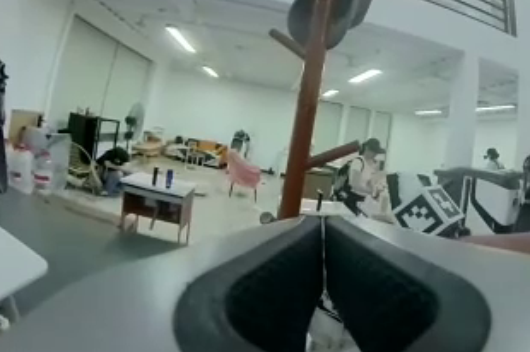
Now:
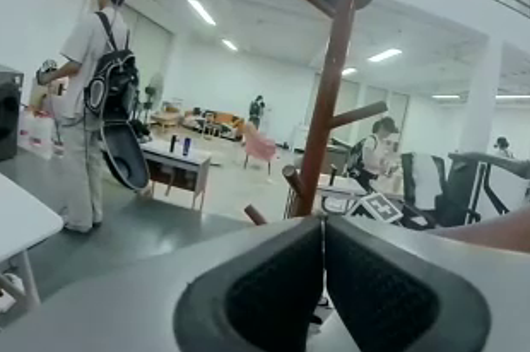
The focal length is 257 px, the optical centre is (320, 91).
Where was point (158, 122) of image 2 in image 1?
[139, 152]
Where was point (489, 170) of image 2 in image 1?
[475, 184]
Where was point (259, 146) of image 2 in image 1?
[243, 173]
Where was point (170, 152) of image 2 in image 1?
[152, 185]
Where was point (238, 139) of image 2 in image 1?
[222, 166]
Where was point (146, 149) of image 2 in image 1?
[128, 182]
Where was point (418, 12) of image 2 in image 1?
[394, 33]
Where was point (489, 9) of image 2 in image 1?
[464, 26]
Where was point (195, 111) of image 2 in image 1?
[177, 140]
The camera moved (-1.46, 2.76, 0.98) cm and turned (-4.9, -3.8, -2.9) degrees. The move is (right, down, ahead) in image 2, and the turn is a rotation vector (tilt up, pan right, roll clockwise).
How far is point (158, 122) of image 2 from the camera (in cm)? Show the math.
In image 1: (139, 152)
Lens distortion: too large to triangulate
Estimated depth ≈ 525.9 cm
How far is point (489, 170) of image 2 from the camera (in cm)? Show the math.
In image 1: (475, 184)
Lens distortion: too large to triangulate
Estimated depth ≈ 173.6 cm
